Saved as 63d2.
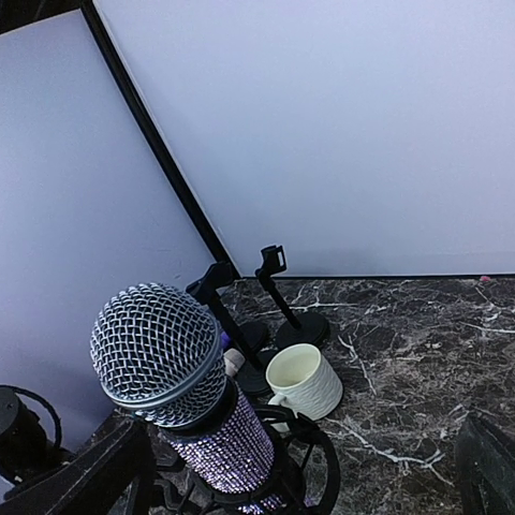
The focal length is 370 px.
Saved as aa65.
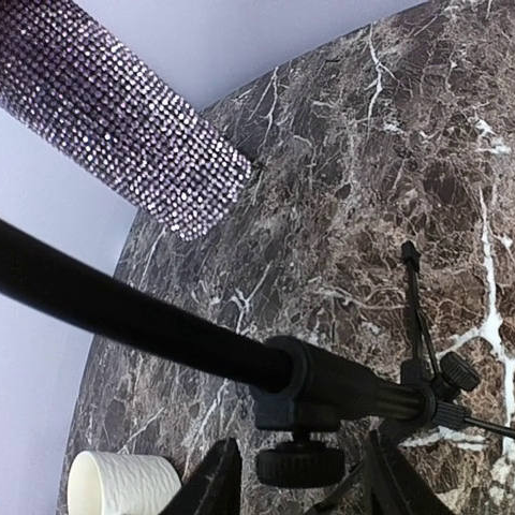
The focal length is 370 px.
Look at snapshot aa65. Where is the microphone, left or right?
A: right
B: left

B

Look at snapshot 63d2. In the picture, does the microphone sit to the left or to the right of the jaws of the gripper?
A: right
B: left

B

